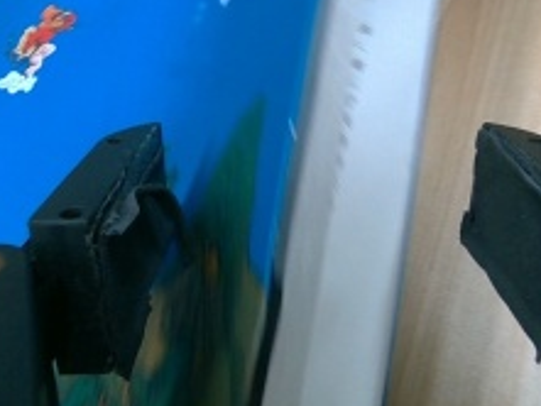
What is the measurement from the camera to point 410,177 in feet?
0.532

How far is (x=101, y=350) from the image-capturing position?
7.8 cm

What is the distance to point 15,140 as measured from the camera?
15.2 centimetres

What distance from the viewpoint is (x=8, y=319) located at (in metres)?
0.064

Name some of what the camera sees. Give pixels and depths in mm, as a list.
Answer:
- blue book [135,67]: 160 mm

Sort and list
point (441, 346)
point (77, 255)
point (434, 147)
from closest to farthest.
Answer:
1. point (77, 255)
2. point (441, 346)
3. point (434, 147)

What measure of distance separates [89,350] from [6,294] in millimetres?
15

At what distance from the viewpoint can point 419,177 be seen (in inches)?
6.36

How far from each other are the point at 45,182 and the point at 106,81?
0.037 metres

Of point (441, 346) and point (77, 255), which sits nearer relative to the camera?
point (77, 255)

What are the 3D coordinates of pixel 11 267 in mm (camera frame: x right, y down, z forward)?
(-35, 9, 73)

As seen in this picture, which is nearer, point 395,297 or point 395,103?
point 395,297

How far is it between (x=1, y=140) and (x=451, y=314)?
136mm

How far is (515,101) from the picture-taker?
0.164 meters

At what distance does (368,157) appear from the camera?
167 millimetres

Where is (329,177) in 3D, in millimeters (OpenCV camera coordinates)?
(19, -8, 168)

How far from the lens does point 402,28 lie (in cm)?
18.3

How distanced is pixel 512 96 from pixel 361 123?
0.159 ft
